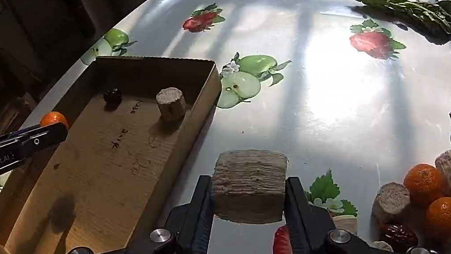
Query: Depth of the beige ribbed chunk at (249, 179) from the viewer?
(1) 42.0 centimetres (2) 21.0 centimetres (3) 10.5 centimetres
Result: (3) 10.5 centimetres
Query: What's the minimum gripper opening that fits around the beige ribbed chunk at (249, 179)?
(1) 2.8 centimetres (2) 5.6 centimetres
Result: (1) 2.8 centimetres
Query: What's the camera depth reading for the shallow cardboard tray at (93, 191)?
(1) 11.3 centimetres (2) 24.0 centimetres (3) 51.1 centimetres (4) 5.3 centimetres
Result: (2) 24.0 centimetres
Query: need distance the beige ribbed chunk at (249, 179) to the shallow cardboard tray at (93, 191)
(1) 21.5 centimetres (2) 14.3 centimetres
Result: (1) 21.5 centimetres
